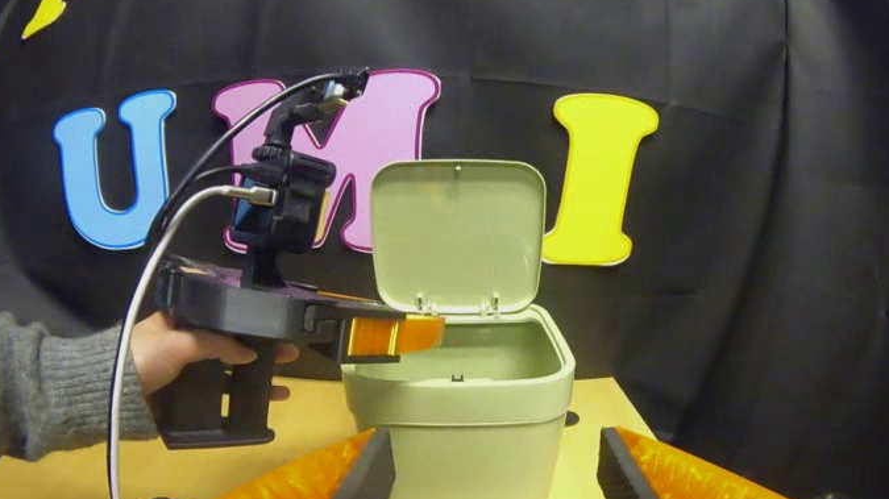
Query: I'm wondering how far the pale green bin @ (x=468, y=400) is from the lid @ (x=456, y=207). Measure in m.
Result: 0.240 m
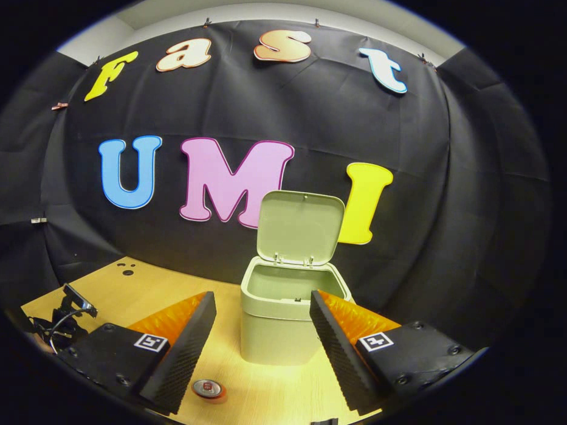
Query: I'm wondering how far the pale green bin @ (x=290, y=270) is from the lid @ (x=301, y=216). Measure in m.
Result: 0.166 m
